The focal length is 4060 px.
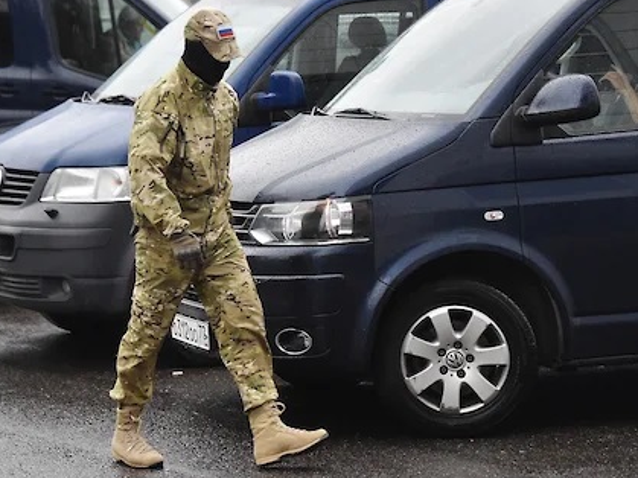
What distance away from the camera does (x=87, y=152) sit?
760 inches

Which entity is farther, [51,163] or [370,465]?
[51,163]

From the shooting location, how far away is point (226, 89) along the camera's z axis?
49.3ft

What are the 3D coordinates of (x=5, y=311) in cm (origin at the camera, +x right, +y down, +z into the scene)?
(-178, 41, 2304)

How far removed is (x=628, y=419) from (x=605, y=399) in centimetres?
88

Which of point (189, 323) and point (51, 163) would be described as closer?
point (189, 323)

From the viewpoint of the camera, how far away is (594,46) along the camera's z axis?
16123 millimetres

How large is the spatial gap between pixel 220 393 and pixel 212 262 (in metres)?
3.13

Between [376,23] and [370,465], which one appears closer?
[370,465]

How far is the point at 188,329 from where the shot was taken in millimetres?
16333

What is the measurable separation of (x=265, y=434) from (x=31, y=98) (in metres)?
12.3

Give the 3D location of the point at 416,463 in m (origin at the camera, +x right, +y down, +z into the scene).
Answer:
(0.35, 0.82, 14.79)

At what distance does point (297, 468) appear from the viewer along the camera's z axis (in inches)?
579

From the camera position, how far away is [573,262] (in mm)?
15663

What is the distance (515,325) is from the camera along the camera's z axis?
612 inches

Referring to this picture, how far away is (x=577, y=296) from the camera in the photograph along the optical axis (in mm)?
15717

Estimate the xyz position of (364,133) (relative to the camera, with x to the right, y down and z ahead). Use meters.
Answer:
(0.18, -0.42, 16.17)

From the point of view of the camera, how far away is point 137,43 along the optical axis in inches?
1038

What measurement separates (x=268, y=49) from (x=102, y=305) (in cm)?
169

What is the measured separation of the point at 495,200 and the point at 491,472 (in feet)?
4.58

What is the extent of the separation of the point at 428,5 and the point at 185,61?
6317 mm
